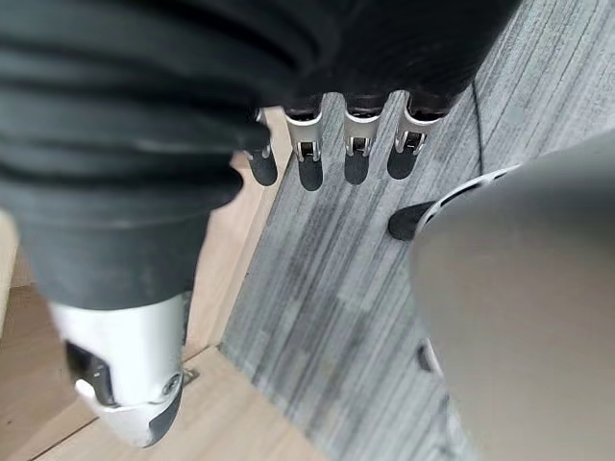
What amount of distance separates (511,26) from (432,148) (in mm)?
236

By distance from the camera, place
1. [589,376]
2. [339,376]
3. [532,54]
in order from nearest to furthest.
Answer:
[589,376] < [532,54] < [339,376]

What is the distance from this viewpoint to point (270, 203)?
63.4 cm

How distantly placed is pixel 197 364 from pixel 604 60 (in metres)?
0.89

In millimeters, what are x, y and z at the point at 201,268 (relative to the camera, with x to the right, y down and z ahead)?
(-203, 53, 677)

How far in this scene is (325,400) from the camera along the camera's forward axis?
2.283 feet

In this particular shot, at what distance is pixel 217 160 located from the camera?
63 millimetres

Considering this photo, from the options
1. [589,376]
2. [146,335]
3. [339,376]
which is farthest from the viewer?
[339,376]

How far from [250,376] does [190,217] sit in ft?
2.10

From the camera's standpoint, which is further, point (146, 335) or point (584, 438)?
point (584, 438)

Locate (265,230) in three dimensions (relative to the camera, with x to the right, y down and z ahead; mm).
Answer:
(-60, -32, 690)

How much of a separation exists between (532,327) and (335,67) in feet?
0.36

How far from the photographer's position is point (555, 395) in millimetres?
100

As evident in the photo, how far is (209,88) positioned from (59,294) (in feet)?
0.16

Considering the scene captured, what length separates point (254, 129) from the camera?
6.9cm

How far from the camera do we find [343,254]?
651mm

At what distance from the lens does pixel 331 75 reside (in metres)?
0.07

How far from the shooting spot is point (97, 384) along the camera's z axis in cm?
7.2

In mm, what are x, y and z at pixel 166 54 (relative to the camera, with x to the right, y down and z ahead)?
(-19, -29, 47)

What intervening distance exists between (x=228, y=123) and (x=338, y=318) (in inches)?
25.39

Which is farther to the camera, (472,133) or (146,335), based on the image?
(472,133)

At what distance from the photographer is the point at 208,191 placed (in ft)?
0.20

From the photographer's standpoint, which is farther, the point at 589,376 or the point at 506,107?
the point at 506,107
